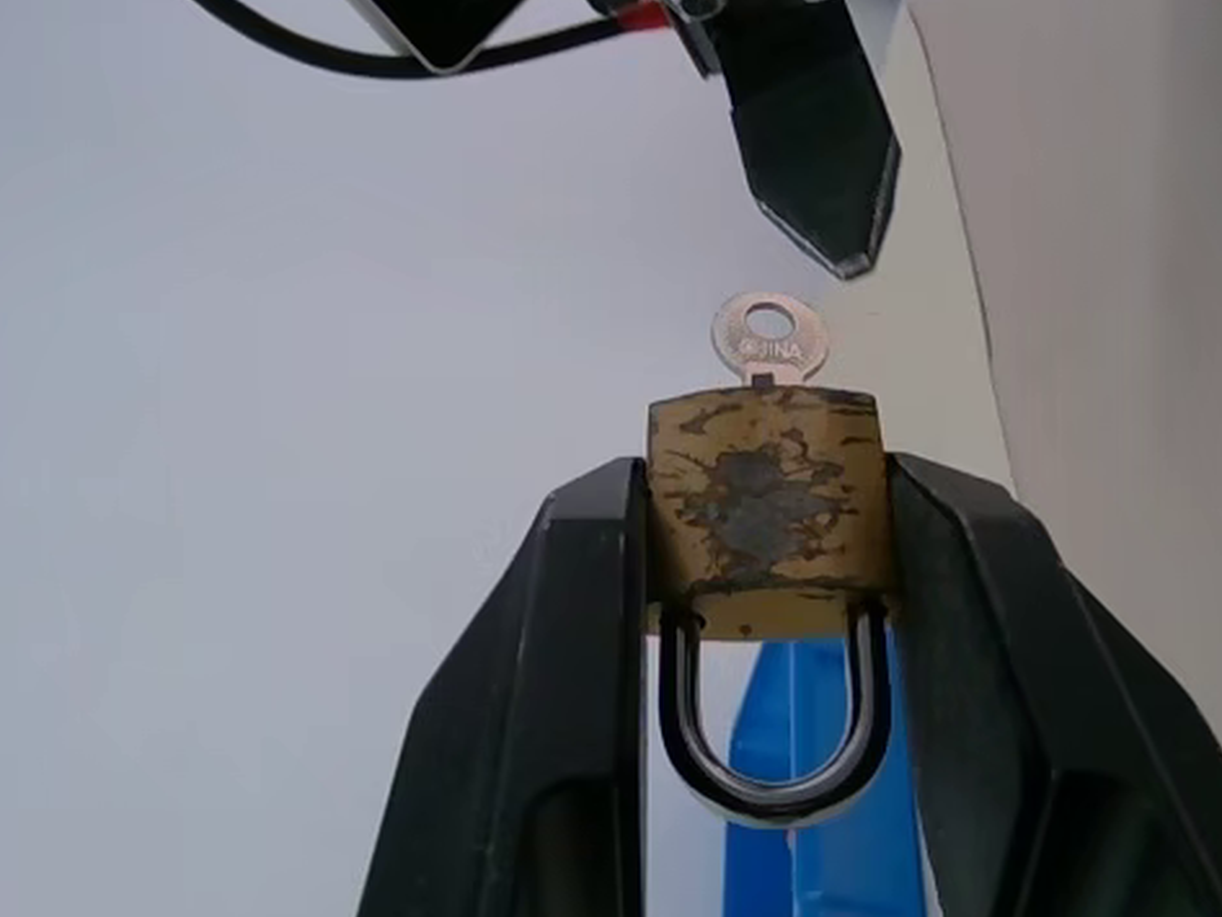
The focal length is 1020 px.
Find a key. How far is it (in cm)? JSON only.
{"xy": [771, 337], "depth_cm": 11.3}
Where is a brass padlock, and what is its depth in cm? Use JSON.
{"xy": [760, 494], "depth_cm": 9.4}
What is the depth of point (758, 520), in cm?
9.3
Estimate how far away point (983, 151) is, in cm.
50.7
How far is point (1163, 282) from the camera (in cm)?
30.7
